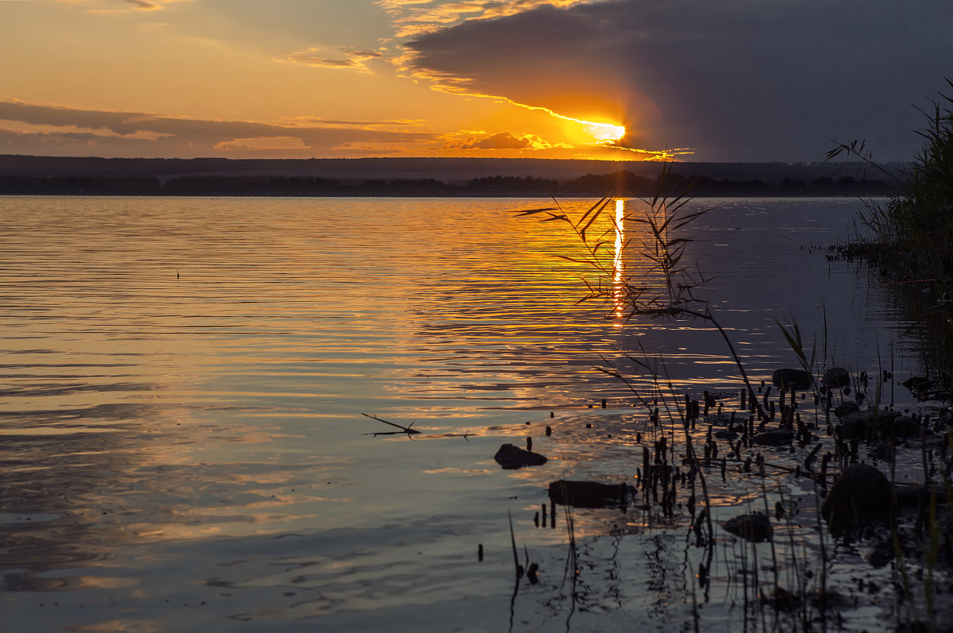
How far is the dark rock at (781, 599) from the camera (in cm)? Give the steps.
Edge pixels: (761, 593), (795, 610)
True size ≈ 26.4 cm
Size in the image = sqrt((795 - 761)^2 + (610 - 593)^2) = 38 px
Focal length ≈ 850 px
Depth = focal length * true size / size in the image = 850 * 26.4 / 38 = 590.5 cm
